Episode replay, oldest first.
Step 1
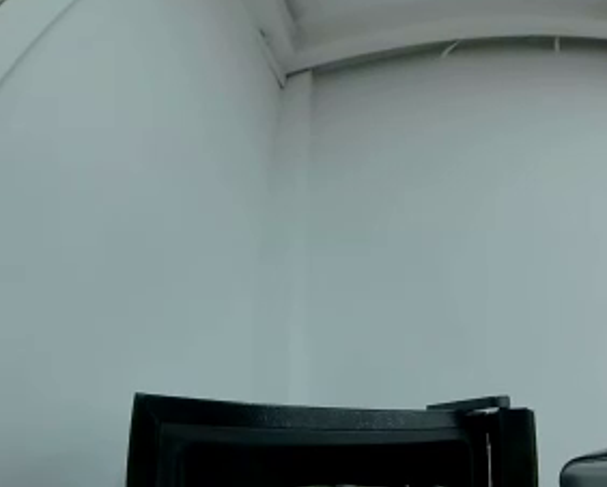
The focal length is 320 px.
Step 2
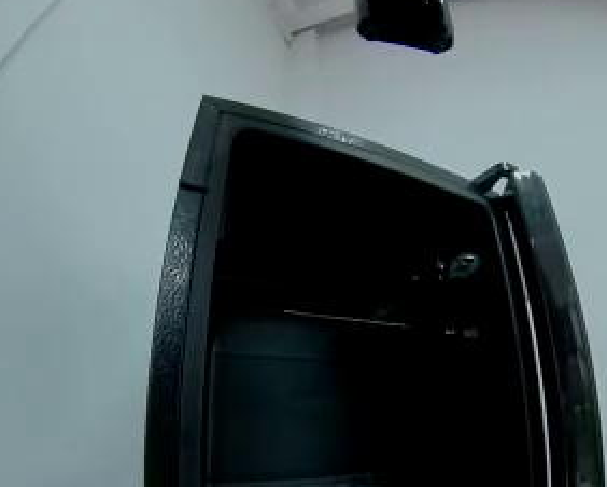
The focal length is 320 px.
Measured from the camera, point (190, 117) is 85.5 centimeters away.
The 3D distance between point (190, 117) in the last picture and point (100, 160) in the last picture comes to 31.3 centimeters.
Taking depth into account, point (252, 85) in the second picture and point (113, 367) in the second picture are 100.2 centimeters apart.
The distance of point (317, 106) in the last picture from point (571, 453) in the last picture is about 166.1 centimeters.
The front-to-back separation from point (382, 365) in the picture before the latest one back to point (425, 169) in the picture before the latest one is 38.1 centimeters.
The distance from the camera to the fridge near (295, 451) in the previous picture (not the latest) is 27.2 centimeters.
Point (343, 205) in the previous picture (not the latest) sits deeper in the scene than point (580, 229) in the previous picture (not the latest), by 43.2 centimeters.
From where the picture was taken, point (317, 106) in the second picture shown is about 161.1 centimeters away.
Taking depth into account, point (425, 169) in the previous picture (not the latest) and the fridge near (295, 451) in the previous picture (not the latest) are 133.9 centimeters apart.
